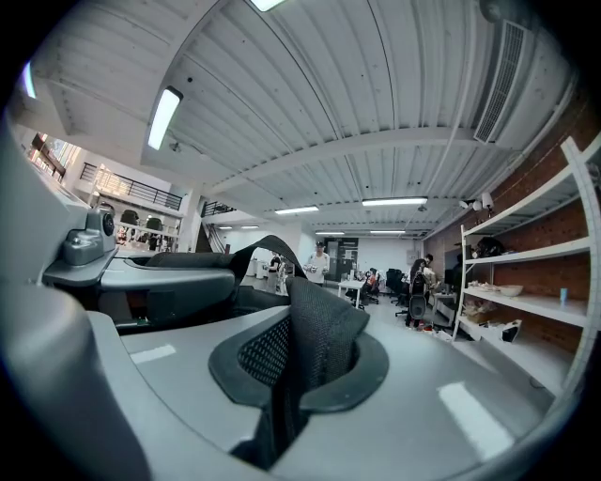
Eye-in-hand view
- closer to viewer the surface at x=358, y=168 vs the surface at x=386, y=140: surface at x=386, y=140
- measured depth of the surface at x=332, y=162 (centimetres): 224
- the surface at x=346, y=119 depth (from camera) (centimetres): 138
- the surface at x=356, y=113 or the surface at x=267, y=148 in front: surface at x=356, y=113
